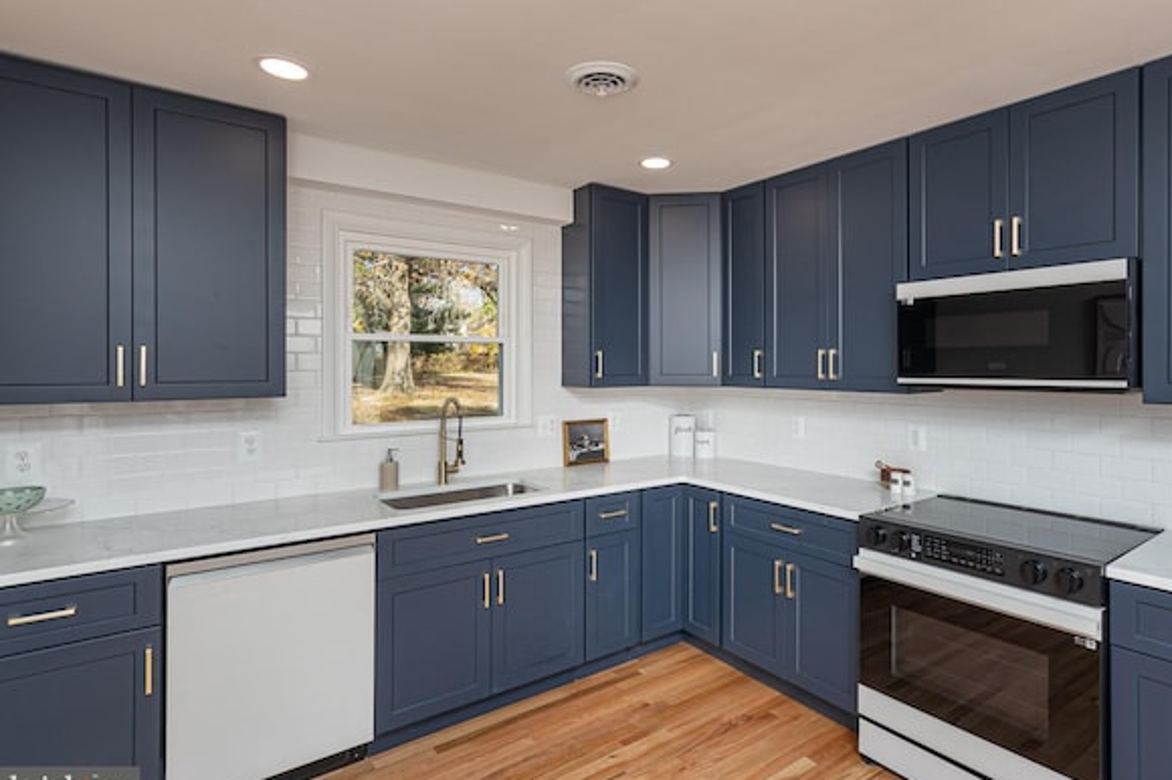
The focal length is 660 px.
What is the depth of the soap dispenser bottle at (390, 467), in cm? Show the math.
Opposite edges: (389, 448), (388, 492)
Real size ~ 19.7 cm
Size in the image = sqrt((389 - 388)**2 + (492 - 448)**2) = 44 px
Depth = focal length * real size / size in the image = 660 * 19.7 / 44 = 295.5 cm
